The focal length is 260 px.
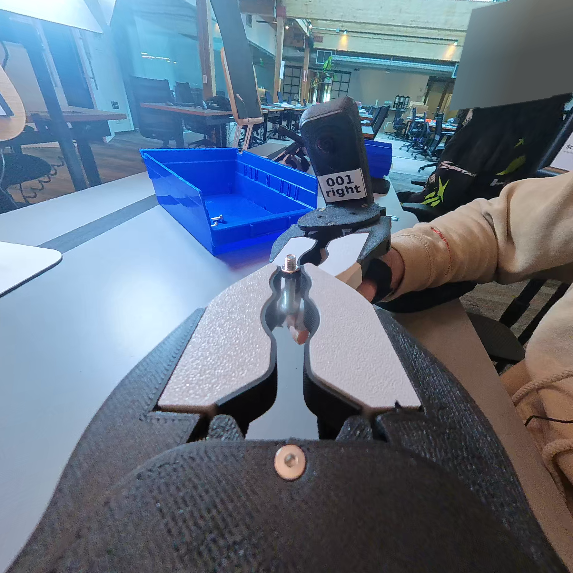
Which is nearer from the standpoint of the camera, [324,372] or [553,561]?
[553,561]

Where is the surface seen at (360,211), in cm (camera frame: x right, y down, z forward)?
(6.4, -6.4, 22.1)

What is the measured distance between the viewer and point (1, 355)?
0.774 ft

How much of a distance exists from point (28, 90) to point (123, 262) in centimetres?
211.4

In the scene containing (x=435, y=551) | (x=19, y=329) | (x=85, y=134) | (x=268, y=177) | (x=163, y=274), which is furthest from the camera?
(x=85, y=134)

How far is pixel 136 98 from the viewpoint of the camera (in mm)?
3125

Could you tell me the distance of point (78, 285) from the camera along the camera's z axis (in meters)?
0.323

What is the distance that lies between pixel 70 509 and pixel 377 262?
0.187 meters

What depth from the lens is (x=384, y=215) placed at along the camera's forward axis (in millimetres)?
210

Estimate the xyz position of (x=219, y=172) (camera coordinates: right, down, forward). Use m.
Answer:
(-0.157, -0.269, 0.617)

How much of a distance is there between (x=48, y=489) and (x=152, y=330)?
136 millimetres

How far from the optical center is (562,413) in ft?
0.646

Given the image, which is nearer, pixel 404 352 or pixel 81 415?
pixel 404 352

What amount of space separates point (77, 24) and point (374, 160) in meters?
0.880

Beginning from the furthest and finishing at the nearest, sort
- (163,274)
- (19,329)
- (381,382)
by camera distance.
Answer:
1. (163,274)
2. (19,329)
3. (381,382)

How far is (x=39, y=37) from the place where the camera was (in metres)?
0.487

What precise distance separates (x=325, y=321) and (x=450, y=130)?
19.738 feet

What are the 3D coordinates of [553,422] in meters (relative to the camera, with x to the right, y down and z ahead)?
(0.209, 0.107, 0.199)

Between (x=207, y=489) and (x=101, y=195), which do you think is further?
(x=101, y=195)

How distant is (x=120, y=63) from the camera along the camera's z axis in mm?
4531

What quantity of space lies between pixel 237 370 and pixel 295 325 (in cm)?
7.4

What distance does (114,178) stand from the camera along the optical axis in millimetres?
2981

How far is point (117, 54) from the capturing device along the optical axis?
443.3 centimetres
